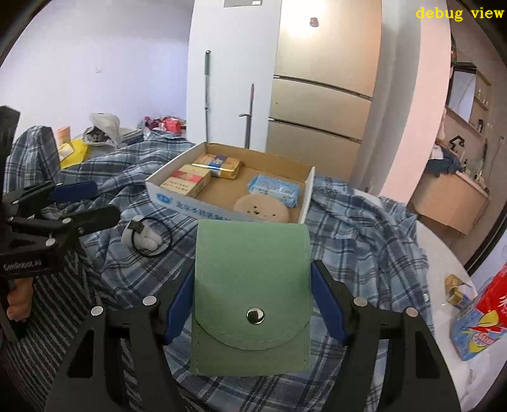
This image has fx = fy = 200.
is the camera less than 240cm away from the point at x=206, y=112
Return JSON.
{"result": true}
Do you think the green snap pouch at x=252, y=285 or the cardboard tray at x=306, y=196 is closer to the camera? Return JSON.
{"result": "green snap pouch"}
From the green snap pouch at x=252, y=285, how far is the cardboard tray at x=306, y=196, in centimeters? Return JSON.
{"result_cm": 21}
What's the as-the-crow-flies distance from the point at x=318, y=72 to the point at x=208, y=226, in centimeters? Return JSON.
{"result_cm": 98}
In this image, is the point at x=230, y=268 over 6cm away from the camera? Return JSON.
{"result": true}
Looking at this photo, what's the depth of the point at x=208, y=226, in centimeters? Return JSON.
{"result_cm": 11}
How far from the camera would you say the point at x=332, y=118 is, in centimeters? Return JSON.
{"result_cm": 84}
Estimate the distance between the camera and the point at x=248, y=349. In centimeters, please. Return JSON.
{"result_cm": 8}
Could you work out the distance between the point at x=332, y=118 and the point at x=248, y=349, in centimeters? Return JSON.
{"result_cm": 102}
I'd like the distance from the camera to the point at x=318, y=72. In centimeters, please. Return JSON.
{"result_cm": 73}
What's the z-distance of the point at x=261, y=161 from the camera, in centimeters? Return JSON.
{"result_cm": 38}
